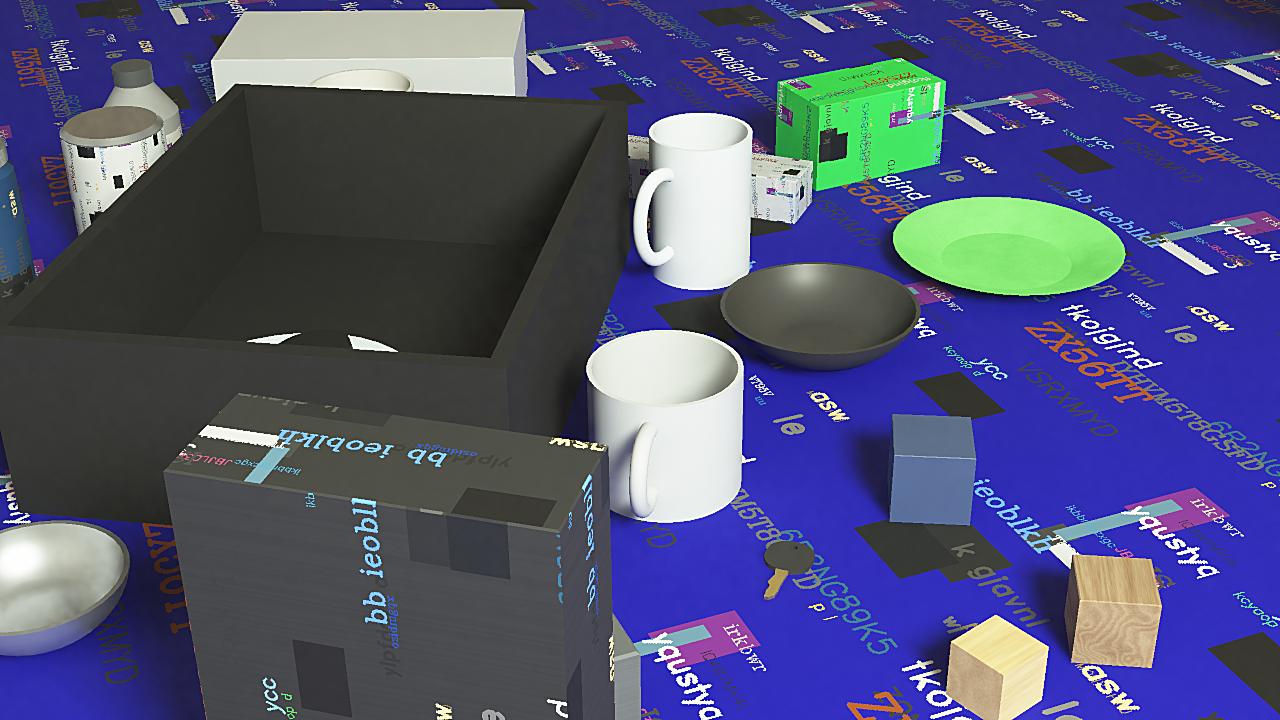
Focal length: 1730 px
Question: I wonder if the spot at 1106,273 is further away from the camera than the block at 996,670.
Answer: Yes

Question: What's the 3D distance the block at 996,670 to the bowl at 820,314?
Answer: Roughly 42 cm in a straight line.

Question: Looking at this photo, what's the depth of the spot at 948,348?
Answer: The camera is 118 cm from the spot at 948,348.

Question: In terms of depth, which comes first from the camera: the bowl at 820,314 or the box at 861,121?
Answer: The bowl is closer.

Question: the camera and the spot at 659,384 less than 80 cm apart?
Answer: No

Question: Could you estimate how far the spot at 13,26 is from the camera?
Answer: Roughly 181 cm.

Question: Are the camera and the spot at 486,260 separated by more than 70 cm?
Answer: Yes

